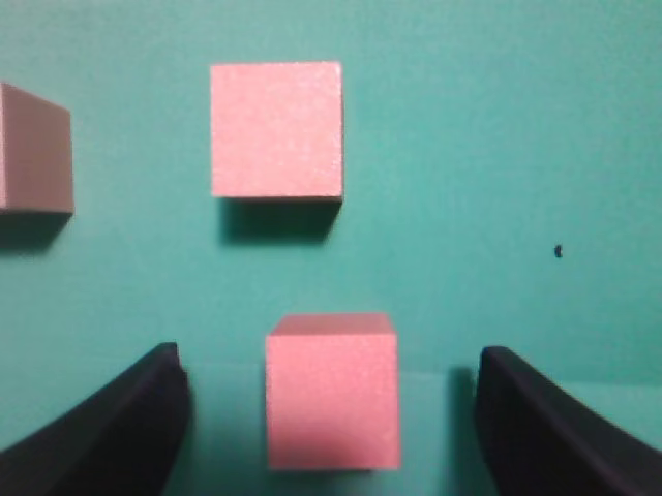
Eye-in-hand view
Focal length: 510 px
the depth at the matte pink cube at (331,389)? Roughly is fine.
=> 5 in
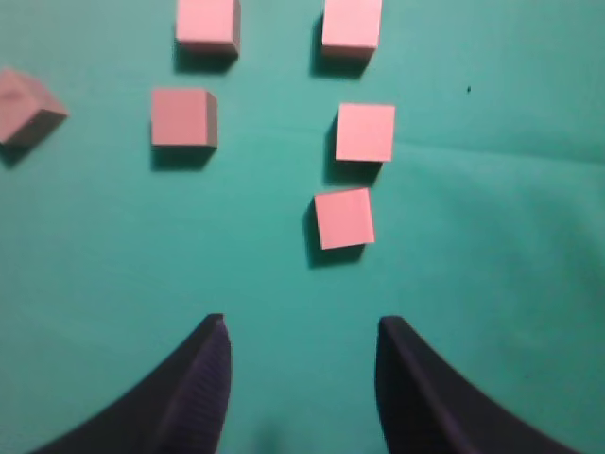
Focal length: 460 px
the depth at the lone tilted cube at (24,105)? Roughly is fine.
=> 10 in
